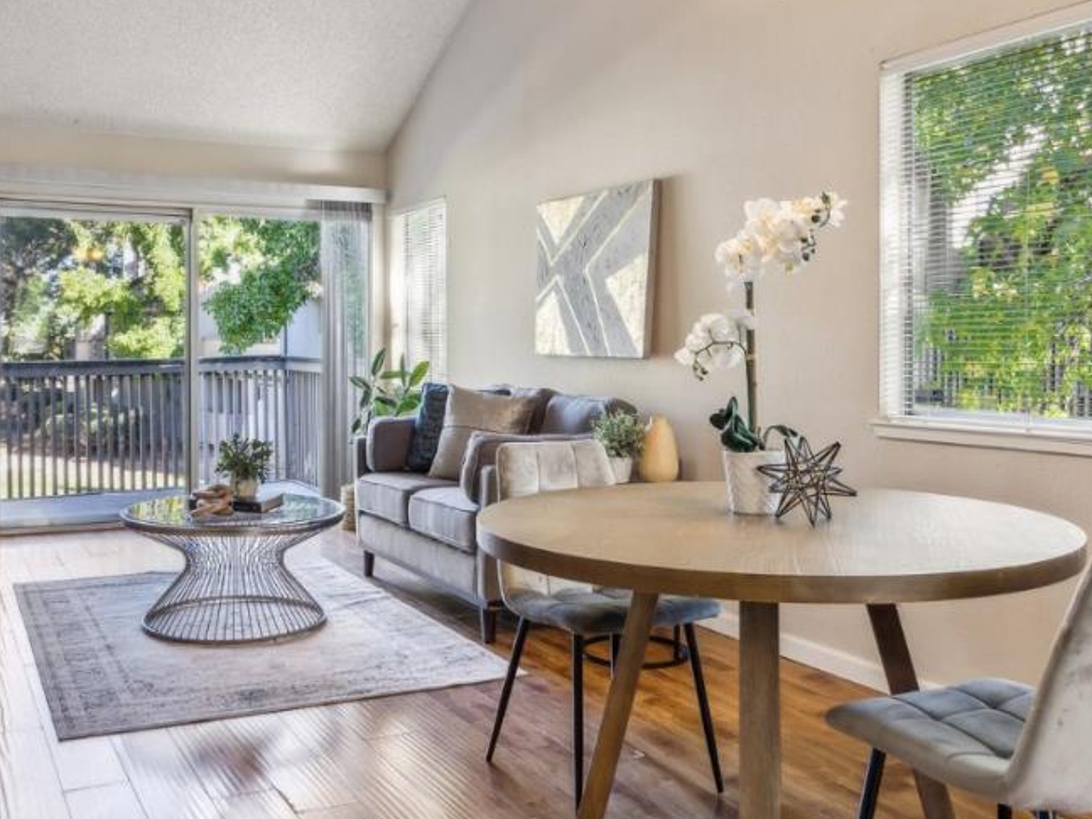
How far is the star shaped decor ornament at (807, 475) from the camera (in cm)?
247.7
